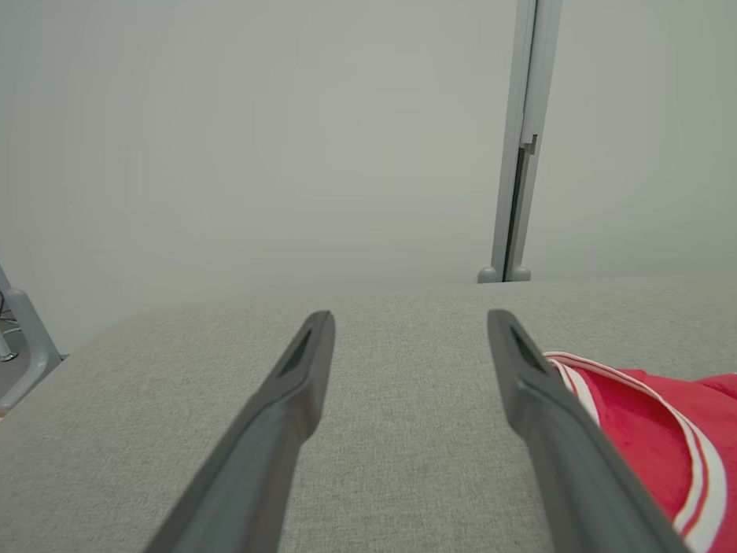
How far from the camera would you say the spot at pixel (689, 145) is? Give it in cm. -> 66.6 centimetres
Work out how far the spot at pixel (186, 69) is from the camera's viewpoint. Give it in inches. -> 26.2 inches
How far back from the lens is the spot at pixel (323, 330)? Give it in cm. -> 9.5 centimetres
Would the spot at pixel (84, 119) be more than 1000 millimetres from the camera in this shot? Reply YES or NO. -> NO
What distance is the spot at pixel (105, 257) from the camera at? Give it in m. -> 0.815 metres
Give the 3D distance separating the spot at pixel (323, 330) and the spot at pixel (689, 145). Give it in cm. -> 89.6 centimetres
